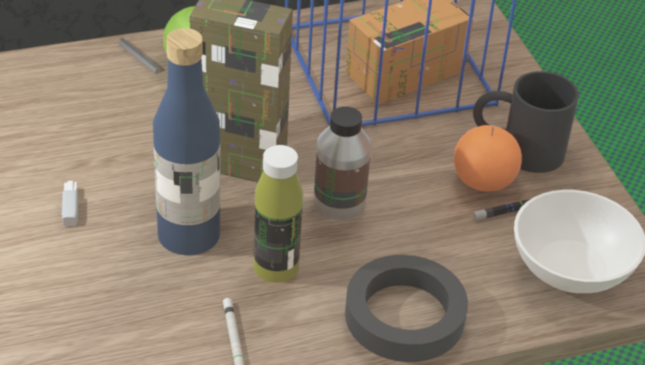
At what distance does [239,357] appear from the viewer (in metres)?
1.186

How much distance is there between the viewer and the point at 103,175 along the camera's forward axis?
1364 mm

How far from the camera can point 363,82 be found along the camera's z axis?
148.0cm

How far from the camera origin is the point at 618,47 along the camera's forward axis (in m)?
2.994

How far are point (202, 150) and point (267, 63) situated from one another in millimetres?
115

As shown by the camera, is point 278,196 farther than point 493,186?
No

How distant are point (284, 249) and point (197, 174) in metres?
0.105

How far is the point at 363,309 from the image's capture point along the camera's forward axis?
1213 millimetres

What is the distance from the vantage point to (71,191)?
1323 mm

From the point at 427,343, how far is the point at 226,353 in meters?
0.178

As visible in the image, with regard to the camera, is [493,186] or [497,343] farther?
[493,186]

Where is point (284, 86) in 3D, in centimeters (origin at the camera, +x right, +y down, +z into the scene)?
(-3.7, -9.2, 130.4)

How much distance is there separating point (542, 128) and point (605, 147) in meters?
1.424

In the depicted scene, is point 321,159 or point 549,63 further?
point 549,63

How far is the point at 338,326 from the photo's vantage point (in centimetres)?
122.9

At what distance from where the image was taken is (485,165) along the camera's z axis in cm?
133.2

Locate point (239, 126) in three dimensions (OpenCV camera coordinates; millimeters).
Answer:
(-80, -54, 1324)
